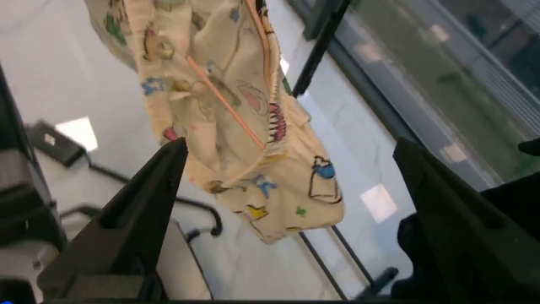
How far away does the surface at <444, 84> sit from the point where this was shot? No need to be exact. 4 feet or so.
Work out how far the surface at <130, 127> is from the camera's viewpoint. No need to be exact. It's roughly 4 feet from the lens.
how far apart the surface at <471, 152> and the surface at <444, 84>
No need to be exact. Somewhere around 1 foot.
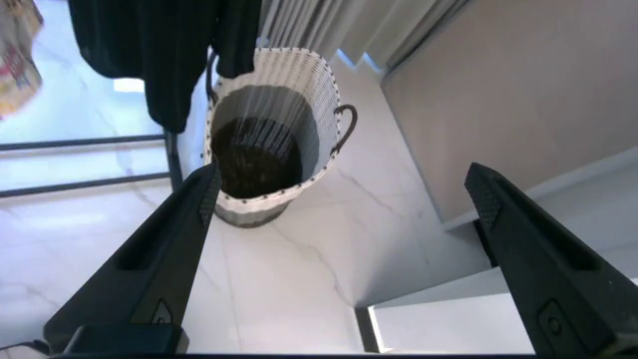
How far away does the surface at <390, 303> sit from the point where this was shot? No need to be exact. 3 feet or so.
Work out how far the surface at <421, 218> is from the camera's viewpoint. No need to be exact. It's roughly 5 feet from the lens.
how far apart the surface at <390, 303> and the surface at <382, 177>
No need to be exact. Somewhere around 2 feet.
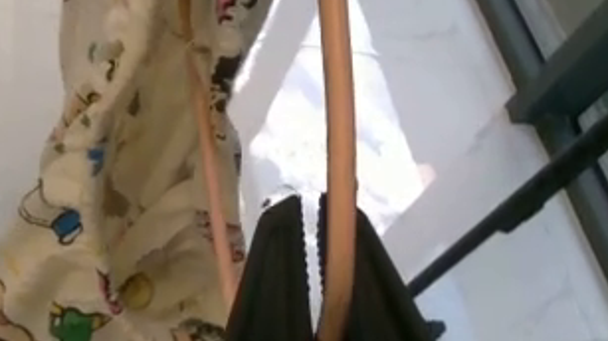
How far away does the surface at <533, 304> sit from the point where this was shot? No need to be exact. 5 feet or so.
Work out how far the surface at <567, 20> is from the camera's viewpoint. No need to be exact. It's roughly 6 feet from the lens.
how far apart the surface at <2, 143> and the surface at <533, 304>
No need to be exact. Somewhere around 4 feet.
